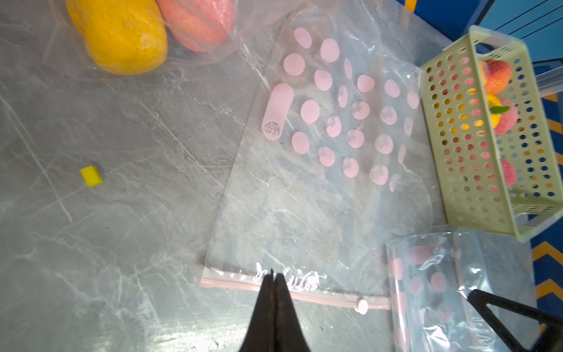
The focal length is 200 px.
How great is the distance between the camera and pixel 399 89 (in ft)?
1.09

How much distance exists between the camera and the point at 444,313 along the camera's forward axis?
1.027 feet

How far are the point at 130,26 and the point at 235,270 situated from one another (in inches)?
8.22

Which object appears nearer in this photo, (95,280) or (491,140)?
(95,280)

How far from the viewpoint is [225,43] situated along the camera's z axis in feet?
0.73

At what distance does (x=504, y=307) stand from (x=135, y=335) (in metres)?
0.36

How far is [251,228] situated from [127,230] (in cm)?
11.0

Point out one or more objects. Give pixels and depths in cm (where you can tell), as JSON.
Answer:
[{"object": "clear zip-top bag", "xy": [320, 188]}, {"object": "worktop", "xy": [122, 228], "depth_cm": 16.9}]

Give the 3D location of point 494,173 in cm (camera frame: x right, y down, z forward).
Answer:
(30.7, 0.1, 27.6)

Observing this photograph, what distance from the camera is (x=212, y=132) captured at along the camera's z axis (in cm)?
20.6

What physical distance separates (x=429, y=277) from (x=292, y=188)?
269 millimetres

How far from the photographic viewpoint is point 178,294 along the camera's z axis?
0.586 ft

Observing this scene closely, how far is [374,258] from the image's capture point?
0.27m

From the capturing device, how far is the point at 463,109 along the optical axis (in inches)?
11.73

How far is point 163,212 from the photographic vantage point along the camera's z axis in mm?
181

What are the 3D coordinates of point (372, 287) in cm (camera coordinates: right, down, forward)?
(13.0, 14.4, 26.5)

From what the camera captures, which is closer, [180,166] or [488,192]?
[180,166]
